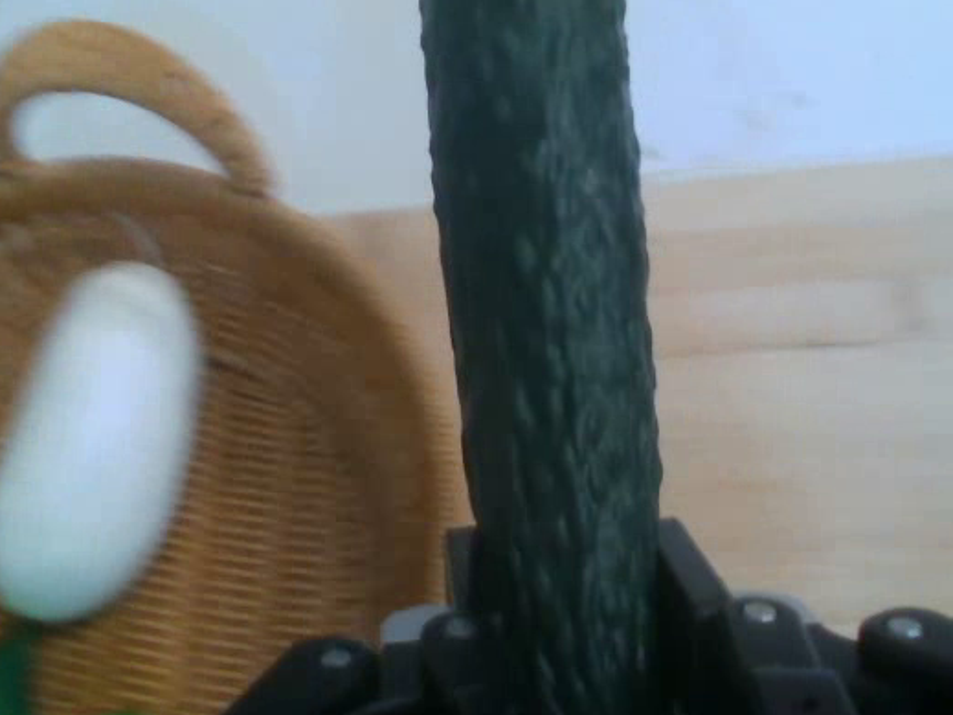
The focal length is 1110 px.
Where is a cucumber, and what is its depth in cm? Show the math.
Location: (542, 329)
Opposite edges: (456, 368), (652, 352)
Span in the image = √((652 - 456)² + (368 - 352)²) = 197 px
Real span ≈ 2.7 cm
Depth = focal length × real span / span in the image = 1110 × 2.7 / 197 = 15.2 cm
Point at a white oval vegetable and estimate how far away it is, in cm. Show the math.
Location: (90, 443)
Opposite edges: (31, 618), (167, 275)
Span in the image = √((167 - 31)² + (618 - 275)²) = 369 px
Real span ≈ 12.7 cm
Depth = focal length × real span / span in the image = 1110 × 12.7 / 369 = 38.2 cm
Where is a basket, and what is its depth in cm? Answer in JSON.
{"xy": [294, 478], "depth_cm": 40.6}
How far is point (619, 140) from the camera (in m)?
0.153
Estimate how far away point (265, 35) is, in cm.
47.3
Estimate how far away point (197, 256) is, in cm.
40.4
